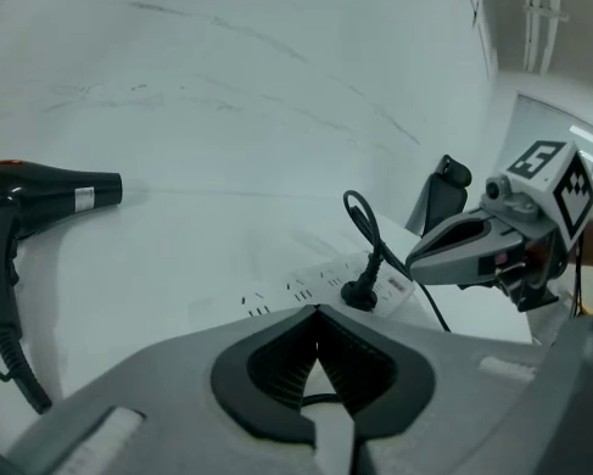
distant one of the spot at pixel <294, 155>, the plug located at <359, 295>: The spot at pixel <294, 155>.
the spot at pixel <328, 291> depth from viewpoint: 17.3 cm.
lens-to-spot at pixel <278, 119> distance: 33.4 cm.
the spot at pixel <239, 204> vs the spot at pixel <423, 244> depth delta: 17.8 cm.
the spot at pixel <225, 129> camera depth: 29.9 cm.
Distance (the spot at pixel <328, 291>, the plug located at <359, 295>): 3.1 cm.
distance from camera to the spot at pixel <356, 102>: 39.5 cm.
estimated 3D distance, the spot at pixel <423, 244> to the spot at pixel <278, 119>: 34.8 cm.
